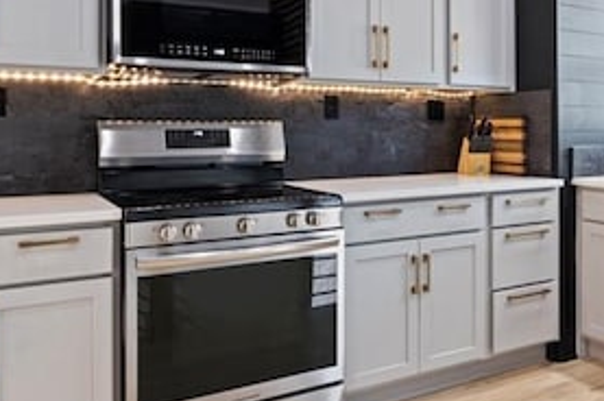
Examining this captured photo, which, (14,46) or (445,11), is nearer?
(14,46)

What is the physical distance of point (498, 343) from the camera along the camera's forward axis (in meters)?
3.20

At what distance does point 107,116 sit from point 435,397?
6.19 feet

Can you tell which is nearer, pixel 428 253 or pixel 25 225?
pixel 25 225

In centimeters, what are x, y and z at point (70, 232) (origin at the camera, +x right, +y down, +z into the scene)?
(-72, 9, 231)

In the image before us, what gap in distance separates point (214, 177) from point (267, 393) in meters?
0.98

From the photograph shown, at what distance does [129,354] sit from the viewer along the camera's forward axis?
2.39 m

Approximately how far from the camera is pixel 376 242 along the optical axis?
113 inches

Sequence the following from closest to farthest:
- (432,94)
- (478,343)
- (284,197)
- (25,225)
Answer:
(25,225) → (284,197) → (478,343) → (432,94)

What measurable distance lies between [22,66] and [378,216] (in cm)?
146

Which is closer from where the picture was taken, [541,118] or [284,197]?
[284,197]

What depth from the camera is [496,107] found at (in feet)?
12.0

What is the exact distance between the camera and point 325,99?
342 centimetres

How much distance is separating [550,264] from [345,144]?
4.00ft

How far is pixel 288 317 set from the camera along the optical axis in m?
2.63

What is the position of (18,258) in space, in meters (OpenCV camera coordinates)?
(-0.85, 0.16, 2.25)

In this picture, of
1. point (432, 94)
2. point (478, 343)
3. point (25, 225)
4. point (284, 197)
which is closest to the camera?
point (25, 225)

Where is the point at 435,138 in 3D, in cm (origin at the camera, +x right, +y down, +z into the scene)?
(77, -36, 377)

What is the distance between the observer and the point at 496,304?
3179 mm

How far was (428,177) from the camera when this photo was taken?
3.54 metres

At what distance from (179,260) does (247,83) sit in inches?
42.1

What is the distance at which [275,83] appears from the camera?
10.3ft

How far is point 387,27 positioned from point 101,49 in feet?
4.30
